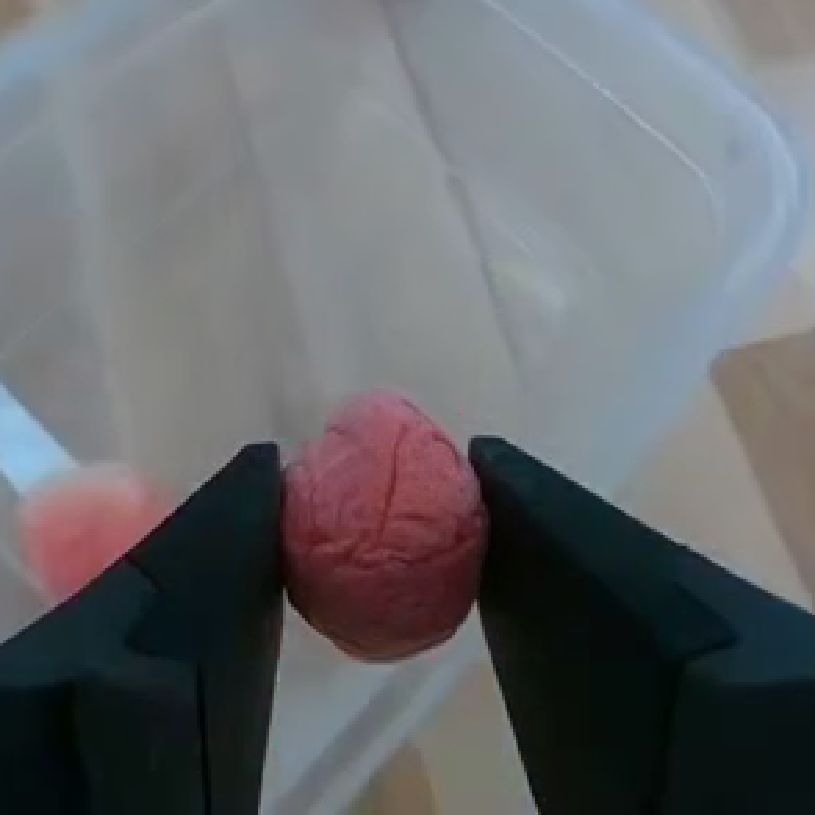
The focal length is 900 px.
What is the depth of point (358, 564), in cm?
8.8
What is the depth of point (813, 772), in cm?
4.5
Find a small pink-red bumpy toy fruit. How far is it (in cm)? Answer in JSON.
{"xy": [381, 522], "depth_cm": 8.9}
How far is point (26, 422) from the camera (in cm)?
18.2
